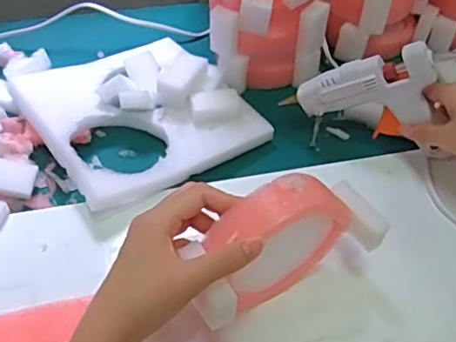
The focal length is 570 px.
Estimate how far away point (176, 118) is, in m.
0.512
